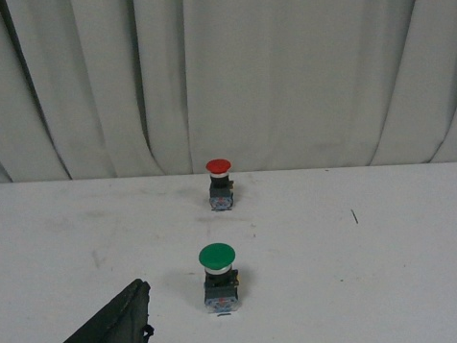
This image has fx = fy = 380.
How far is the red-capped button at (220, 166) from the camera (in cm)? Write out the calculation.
True size ≈ 3.6 cm
Opposite edges: (206, 166), (230, 166)
Size in the image = 230 − 206 = 24 px
Depth = focal length × true size / size in the image = 380 × 3.6 / 24 = 57.0 cm
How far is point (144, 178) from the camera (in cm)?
71.0
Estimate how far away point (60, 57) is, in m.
0.573
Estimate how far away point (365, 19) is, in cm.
56.9
